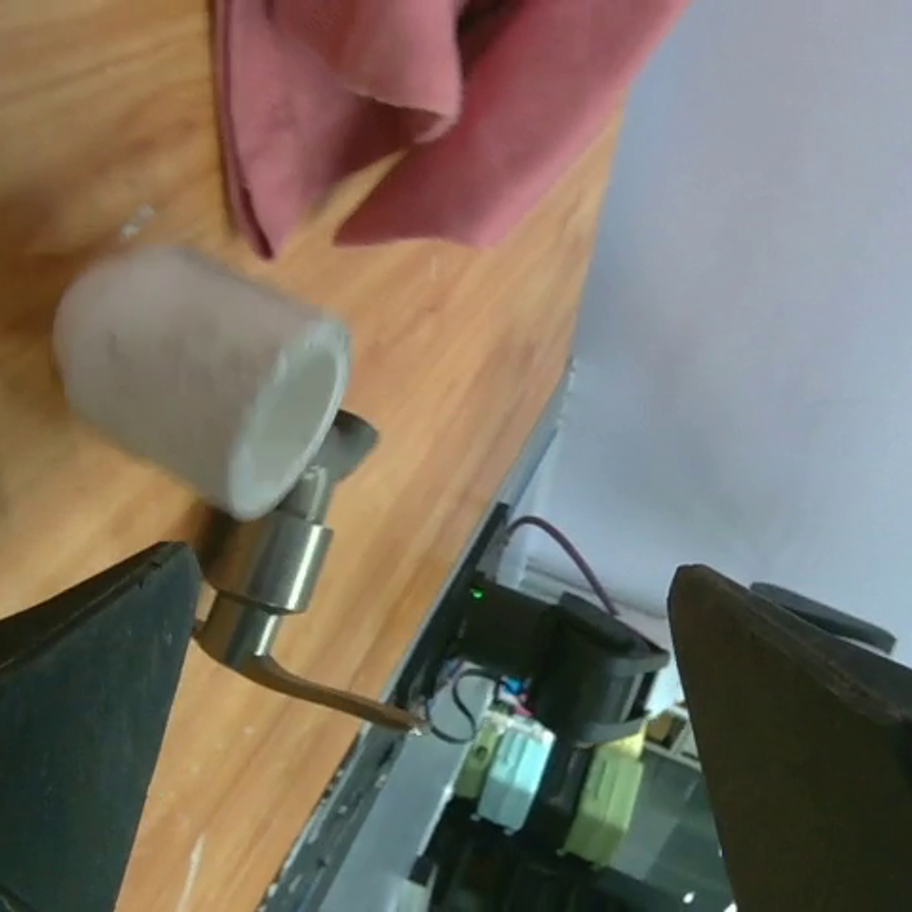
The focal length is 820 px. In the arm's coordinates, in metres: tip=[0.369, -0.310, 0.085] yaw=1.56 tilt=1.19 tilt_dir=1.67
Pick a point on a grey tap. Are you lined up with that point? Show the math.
Grey tap: pixel (265, 570)
Spot straight below the gripper: (109, 458)
Gap right in the picture: about 0.017 m
Gap up in the picture: about -0.047 m
Picture right, in the arm's axes = (cos(yaw), sin(yaw)) = (cos(1.56), sin(1.56)) = (0.011, 1.000)
Picture up, in the arm's axes = (-sin(yaw), cos(yaw)) = (-1.000, 0.011)
Move = gap right * picture right + gap up * picture up = 0.017 * (0.011, 1.000) + (-0.047) * (-1.000, 0.011) = (0.047, 0.016) m
Target = tip + move = (0.369, -0.310) + (0.047, 0.016) = (0.416, -0.294) m
Distance to move = sqrt(0.047^2 + 0.016^2) = 0.050 m
Lined up (within 0.02 m)? 0.050 >= 0.02, so no
